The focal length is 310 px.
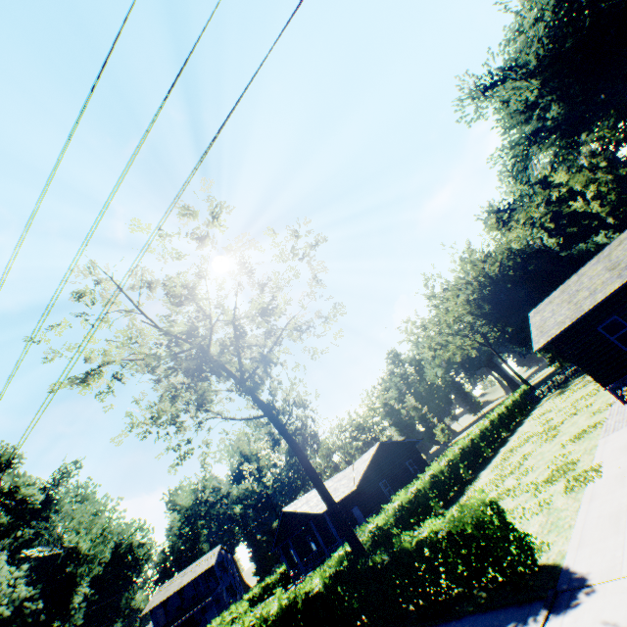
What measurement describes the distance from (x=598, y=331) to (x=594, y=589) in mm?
14415

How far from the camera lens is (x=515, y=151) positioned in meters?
37.9

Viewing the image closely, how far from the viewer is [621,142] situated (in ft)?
125

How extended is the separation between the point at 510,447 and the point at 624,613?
78.2ft

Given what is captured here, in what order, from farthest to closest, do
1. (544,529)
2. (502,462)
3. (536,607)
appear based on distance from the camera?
(502,462)
(544,529)
(536,607)

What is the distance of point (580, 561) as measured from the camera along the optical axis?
7758 mm

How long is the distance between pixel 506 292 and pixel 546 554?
37991mm

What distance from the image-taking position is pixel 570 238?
47625 mm

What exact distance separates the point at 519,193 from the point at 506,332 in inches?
950

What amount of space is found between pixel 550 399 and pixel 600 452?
89.6ft

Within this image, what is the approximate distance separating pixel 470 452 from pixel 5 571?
118 feet

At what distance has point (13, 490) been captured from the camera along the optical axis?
1092 inches

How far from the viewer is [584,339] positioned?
17.1 meters

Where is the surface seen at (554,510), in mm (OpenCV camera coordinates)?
(8479, 6931, 11008)

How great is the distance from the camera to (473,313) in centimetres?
4141

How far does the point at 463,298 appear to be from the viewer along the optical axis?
141ft

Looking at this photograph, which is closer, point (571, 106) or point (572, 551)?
point (572, 551)

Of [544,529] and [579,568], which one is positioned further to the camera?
[544,529]

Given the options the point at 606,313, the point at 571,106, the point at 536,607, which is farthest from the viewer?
the point at 571,106

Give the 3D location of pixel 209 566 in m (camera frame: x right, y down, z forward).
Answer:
(-15.92, 38.65, 47.84)

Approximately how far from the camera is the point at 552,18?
97.9ft

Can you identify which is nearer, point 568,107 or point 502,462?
point 502,462

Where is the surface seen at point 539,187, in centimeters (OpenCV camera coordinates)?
(3923, -2187, 5447)
